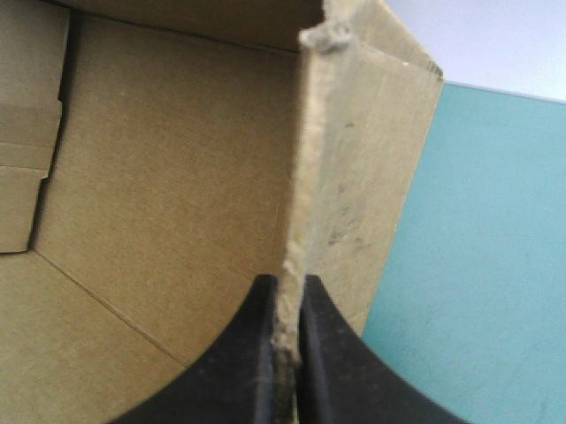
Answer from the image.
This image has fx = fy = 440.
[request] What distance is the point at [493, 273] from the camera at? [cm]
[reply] 44 cm
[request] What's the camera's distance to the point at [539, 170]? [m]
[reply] 0.48 m
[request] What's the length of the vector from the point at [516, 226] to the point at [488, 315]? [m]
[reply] 0.10 m
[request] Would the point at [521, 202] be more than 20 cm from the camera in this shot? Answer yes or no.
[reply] yes
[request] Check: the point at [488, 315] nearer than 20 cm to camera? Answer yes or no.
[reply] no
